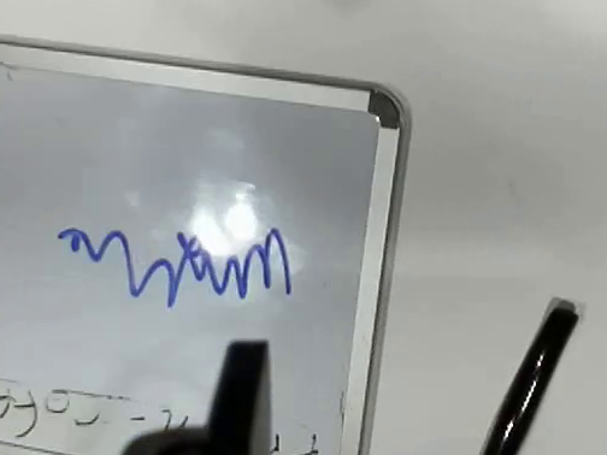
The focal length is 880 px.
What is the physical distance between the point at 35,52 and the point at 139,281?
5.80 inches

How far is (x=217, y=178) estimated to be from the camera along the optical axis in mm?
523

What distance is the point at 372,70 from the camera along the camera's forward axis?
490mm

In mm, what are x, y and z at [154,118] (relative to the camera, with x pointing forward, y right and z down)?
(522, -86, -63)

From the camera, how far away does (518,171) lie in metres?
0.48

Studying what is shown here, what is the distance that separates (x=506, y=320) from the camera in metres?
0.51

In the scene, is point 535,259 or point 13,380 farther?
point 13,380

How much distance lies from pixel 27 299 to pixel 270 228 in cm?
17.0

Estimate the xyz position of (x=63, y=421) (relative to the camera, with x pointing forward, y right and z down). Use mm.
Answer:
(590, -160, 130)

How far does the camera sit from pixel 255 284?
53.5 centimetres

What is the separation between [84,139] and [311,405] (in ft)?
0.69

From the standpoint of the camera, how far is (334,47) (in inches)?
19.36

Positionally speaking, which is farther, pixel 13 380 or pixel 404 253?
pixel 13 380

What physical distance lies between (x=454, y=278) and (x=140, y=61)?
21.9cm

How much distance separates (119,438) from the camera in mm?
583

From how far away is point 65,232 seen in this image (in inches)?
21.74

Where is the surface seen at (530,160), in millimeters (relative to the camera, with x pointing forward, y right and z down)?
(482, 124, -36)

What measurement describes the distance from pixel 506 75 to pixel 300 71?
11.3 centimetres

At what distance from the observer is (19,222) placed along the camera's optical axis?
55.5cm

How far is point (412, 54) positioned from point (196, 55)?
122 mm
